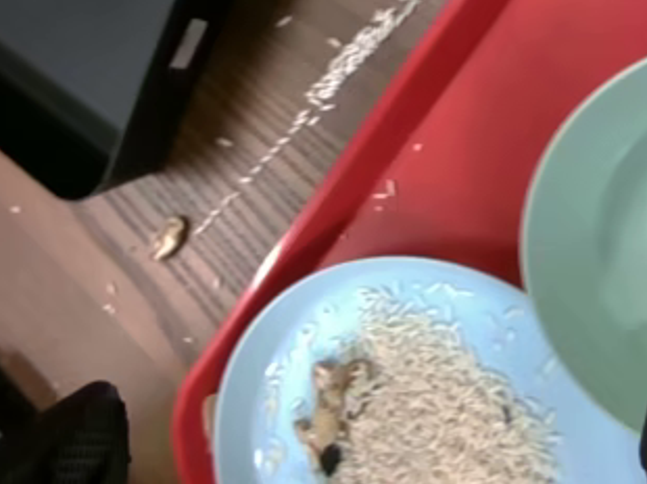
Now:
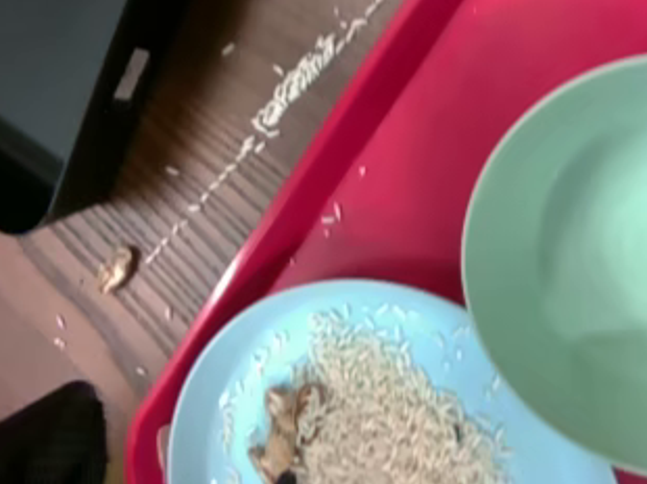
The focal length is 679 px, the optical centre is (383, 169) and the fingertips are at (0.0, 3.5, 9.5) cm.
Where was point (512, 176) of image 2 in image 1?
[575, 157]
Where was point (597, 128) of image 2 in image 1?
out of view
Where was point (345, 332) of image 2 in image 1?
[395, 309]
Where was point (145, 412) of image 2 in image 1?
[192, 380]
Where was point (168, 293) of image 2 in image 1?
[217, 263]
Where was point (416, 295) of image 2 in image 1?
[469, 274]
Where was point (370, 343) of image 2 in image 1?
[420, 321]
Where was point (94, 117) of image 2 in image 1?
[151, 88]
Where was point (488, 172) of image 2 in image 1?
[552, 153]
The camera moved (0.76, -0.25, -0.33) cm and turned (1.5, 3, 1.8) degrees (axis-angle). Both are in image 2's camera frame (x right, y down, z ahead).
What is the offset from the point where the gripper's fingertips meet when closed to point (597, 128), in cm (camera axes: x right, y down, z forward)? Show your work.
In image 1: out of view, so can't triangulate
Depth ≈ 22.1 cm
Right of the camera = (x - centre x) · depth / focal length = (597 - 383) · 22.1 / 679 = 7.0 cm
Down from the camera = (y - centre y) · depth / focal length = (128 - 169) · 22.1 / 679 = -1.3 cm
Offset = (right, down, depth) - fingertips = (7.0, -1.3, 22.1) - (0.0, 3.5, 9.5) = (7.0, -4.8, 12.6) cm
Would closing now pinch that exact spot? no
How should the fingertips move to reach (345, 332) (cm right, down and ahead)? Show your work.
In image 1: (395, 309)
Lens distortion: small
With the camera's turn undone = (395, 309) rotated by (-1.5, -3, -1.8) degrees = (364, 328)
Disparity in x = 364 - 345 = 19 px
Pixels from centre = 364 - 383 = -19 px
Depth = (focal length · move right - pixels from centre · move ahead) / disparity = (679 · 0.76 - (-19) · (-0.33)) / 19 = (516.04 - 6.27) / 19 = 509.77 / 19 = 26.8 cm
Right of the camera = (x - centre x) · depth / focal length = (345 - 383) · 26.8 / 679 = -1.5 cm
Down from the camera = (y - centre y) · depth / focal length = (332 - 169) · 26.8 / 679 = 6.4 cm
Offset = (right, down, depth) - fingertips = (-1.5, 6.4, 26.8) - (0.0, 3.5, 9.5) = (-1.5, 2.9, 17.3) cm
Would closing now pinch that exact spot? no
